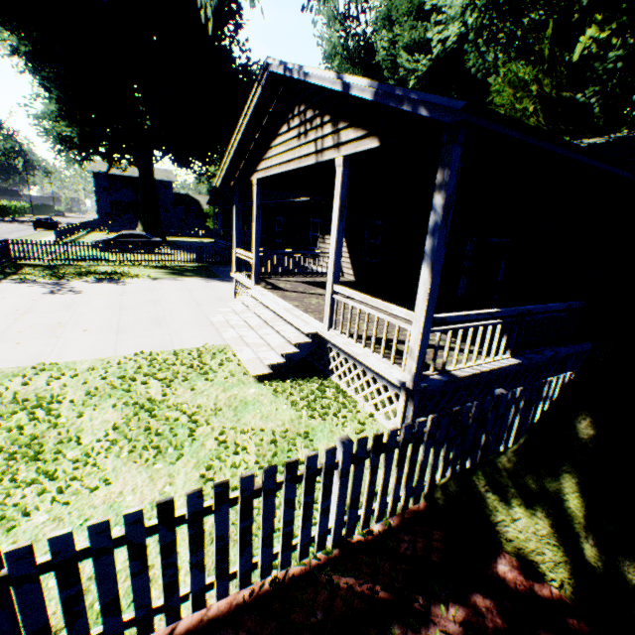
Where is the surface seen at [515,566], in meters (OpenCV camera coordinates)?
(2.05, 2.57, 3.29)

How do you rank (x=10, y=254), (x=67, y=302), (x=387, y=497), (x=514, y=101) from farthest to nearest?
(x=10, y=254)
(x=514, y=101)
(x=67, y=302)
(x=387, y=497)

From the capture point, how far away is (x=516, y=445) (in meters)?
3.42

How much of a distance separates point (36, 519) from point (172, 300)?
9.83m

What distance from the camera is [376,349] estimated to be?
20.3 ft

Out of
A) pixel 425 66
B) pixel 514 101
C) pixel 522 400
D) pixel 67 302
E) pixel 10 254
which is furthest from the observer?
pixel 425 66

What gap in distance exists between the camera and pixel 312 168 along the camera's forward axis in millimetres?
7348

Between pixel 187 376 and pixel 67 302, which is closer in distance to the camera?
pixel 187 376

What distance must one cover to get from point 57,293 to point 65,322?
4180 millimetres

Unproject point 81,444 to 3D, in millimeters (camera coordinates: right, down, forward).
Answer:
(-3325, 1785, 4480)

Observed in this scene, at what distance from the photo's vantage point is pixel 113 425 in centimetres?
491

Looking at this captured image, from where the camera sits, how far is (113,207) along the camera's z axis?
46469 millimetres

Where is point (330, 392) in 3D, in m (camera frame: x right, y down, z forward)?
(0.27, 1.52, 6.45)

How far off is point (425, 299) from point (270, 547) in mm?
3402

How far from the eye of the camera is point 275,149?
28.1 ft

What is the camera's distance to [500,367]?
18.6 feet

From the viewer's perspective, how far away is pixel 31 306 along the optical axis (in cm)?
1034

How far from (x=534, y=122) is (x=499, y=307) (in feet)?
33.5

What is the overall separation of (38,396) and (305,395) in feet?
15.3

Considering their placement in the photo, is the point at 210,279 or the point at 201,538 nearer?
the point at 201,538

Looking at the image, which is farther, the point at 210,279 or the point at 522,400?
the point at 210,279

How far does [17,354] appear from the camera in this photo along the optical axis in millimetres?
6980

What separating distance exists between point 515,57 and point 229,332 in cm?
1420
